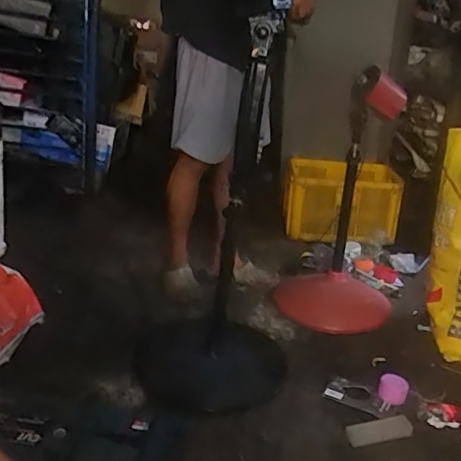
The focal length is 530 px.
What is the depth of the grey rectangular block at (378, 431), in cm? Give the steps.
Opposite edges: (347, 438), (411, 424)
Real size ≈ 15.4 cm
Size in the image = √((411 − 347)² + (438 − 424)²) = 66 px
Distance = focal length × real size ÷ size in the image = 530 × 15.4 ÷ 66 = 123.7 cm
